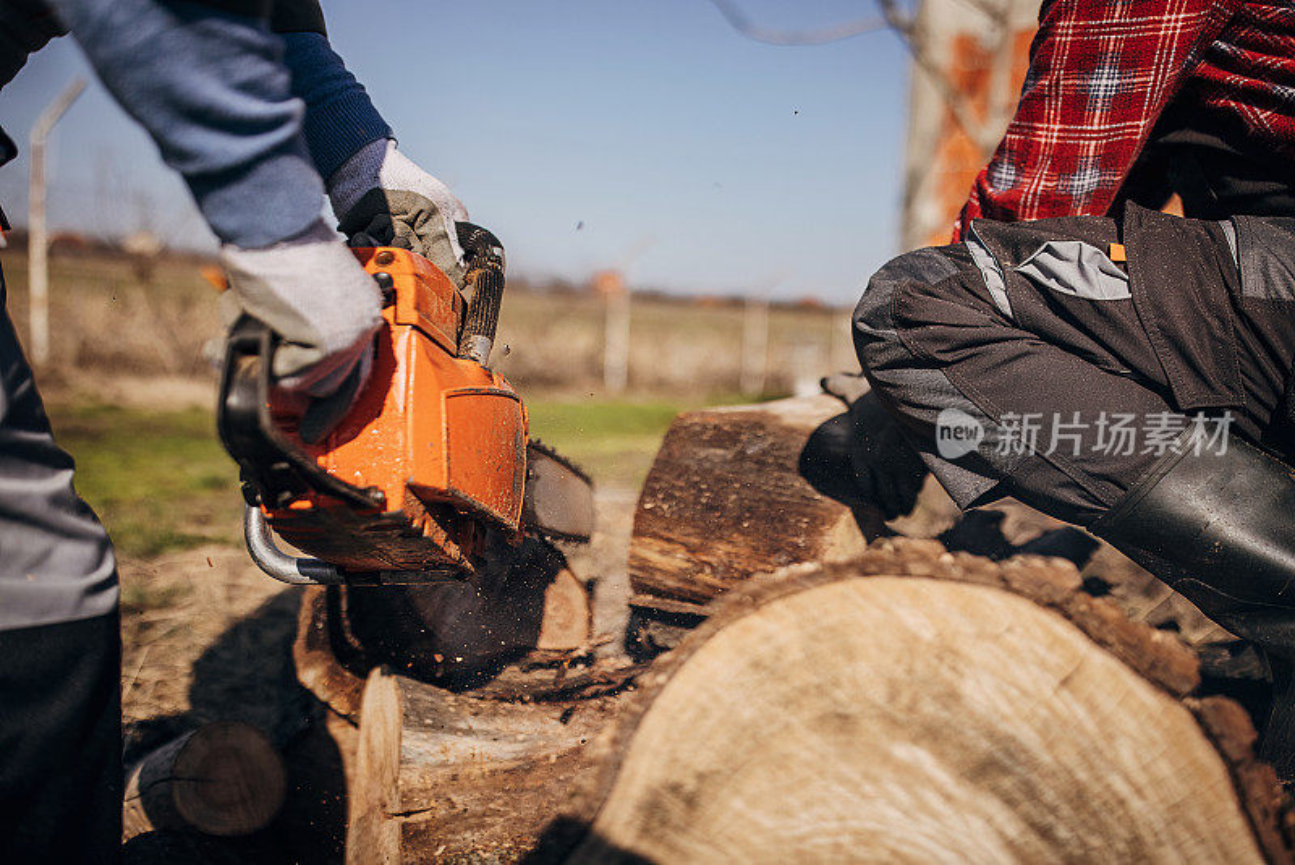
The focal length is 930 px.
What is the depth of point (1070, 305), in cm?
84.5
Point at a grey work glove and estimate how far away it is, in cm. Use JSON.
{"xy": [311, 319], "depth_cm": 63.5}
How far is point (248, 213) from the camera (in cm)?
61.6
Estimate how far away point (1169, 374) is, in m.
0.815
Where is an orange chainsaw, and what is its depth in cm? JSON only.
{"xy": [399, 441], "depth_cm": 71.3}
